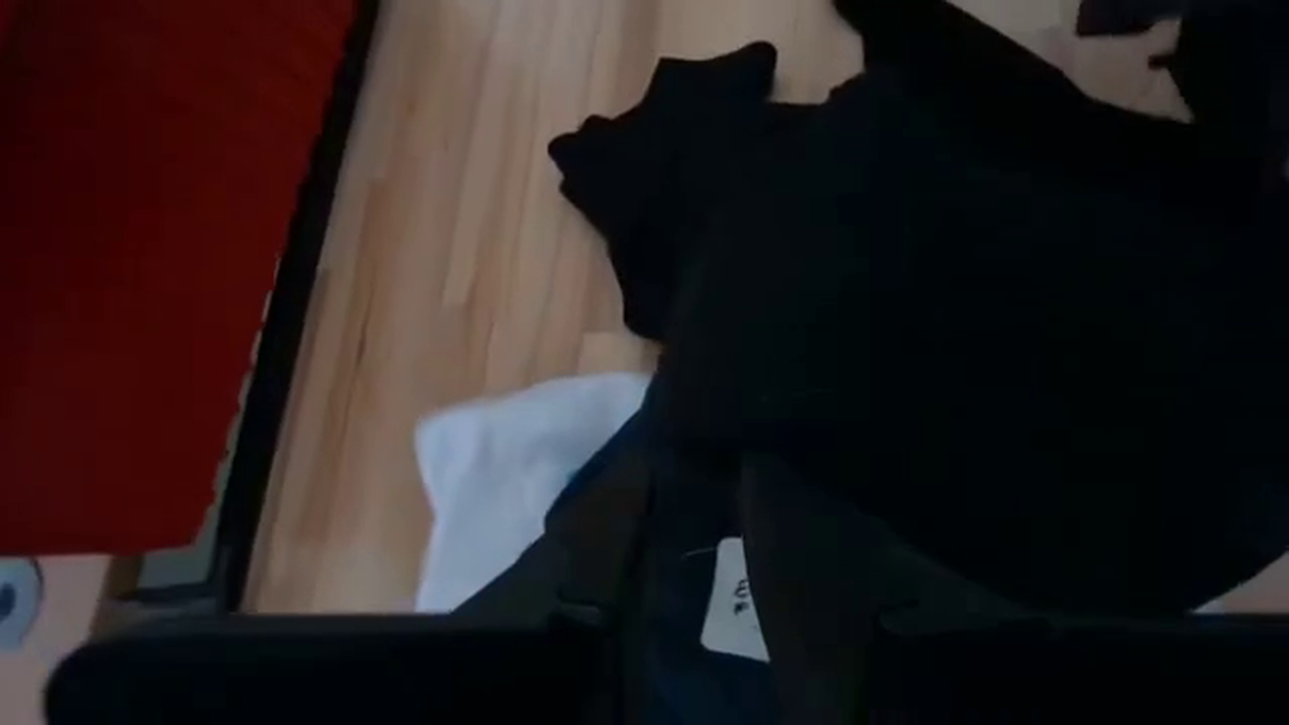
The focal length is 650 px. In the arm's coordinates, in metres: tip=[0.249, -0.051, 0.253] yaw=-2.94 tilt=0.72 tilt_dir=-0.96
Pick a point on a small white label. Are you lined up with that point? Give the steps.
Small white label: at (732, 593)
Where the gripper would land if lowered straight down: (832, 545)
Offset right in the picture ≈ -0.037 m
Offset up in the picture ≈ -0.022 m
Picture right, in the arm's axes = (cos(yaw), sin(yaw)) = (cos(-2.94), sin(-2.94)) = (-0.980, -0.200)
Picture up, in the arm's axes = (-sin(yaw), cos(yaw)) = (0.200, -0.980)
Move = offset right · picture right + offset up · picture up = -0.037 · (-0.980, -0.200) + (-0.022) · (0.200, -0.980) = (0.032, 0.029) m
Target = tip + move = (0.249, -0.051) + (0.032, 0.029) = (0.281, -0.022) m
Length of the move = √(0.032² + 0.029²) = 0.043 m
Lined up (within 0.02 m)? 0.043 ≥ 0.02, so no
